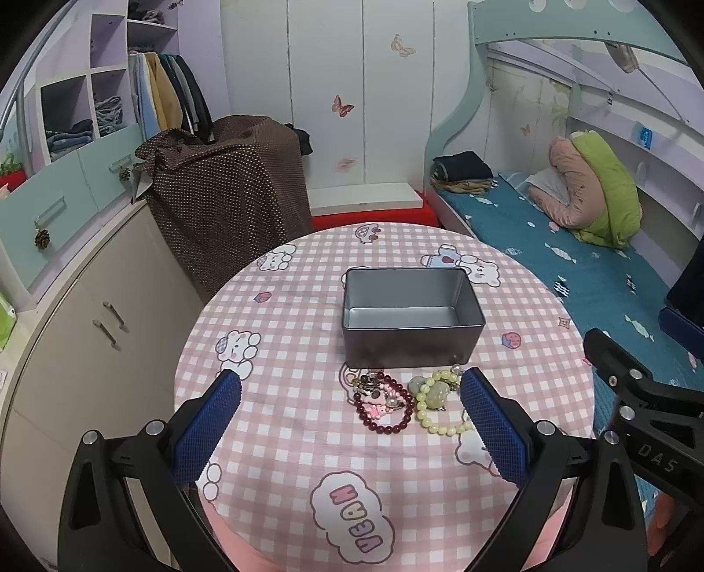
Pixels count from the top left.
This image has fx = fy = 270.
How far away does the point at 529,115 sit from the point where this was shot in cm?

124

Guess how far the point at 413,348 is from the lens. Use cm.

27

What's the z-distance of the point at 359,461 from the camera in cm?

22

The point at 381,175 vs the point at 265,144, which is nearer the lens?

point at 265,144

